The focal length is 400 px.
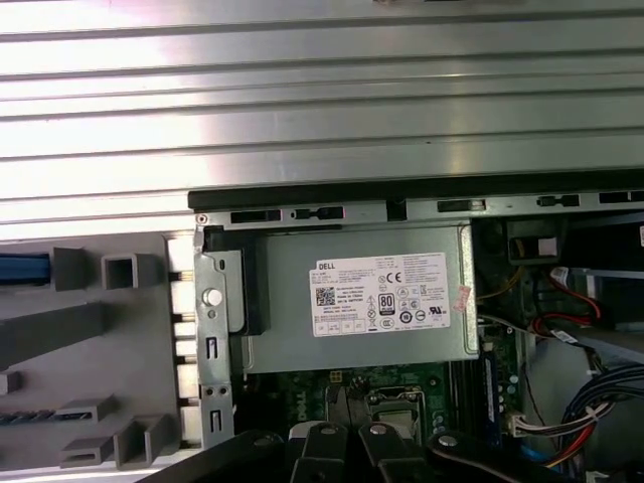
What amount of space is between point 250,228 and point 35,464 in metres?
0.340

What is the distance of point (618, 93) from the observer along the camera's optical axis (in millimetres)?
389

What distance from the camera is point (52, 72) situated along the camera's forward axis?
0.374 metres

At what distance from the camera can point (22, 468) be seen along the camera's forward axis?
361 millimetres

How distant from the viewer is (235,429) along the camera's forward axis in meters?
0.213

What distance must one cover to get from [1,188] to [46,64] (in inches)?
4.90

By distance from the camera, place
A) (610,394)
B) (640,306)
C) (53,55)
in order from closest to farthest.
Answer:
(640,306)
(610,394)
(53,55)

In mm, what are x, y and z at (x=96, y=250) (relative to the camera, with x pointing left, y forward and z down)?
(212, 370, 4)

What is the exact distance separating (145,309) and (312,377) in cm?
16.8

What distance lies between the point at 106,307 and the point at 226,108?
219 millimetres

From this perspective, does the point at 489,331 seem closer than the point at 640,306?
No

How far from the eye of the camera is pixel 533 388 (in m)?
0.368

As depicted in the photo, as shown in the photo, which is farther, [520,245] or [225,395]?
[520,245]

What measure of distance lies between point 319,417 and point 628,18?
1.597 feet

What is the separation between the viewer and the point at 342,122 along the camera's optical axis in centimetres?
38.1

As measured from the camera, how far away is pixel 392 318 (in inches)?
8.79

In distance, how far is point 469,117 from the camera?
0.385 metres

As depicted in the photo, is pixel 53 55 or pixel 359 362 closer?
pixel 359 362

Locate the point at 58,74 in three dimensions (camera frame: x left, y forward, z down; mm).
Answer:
(250, 373, -162)

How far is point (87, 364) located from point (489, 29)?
502mm

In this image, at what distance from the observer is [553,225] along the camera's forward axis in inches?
8.95

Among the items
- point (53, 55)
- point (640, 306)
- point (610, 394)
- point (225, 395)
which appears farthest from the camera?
point (53, 55)

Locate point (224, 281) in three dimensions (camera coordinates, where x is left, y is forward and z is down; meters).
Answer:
(0.051, 0.209, 0.018)
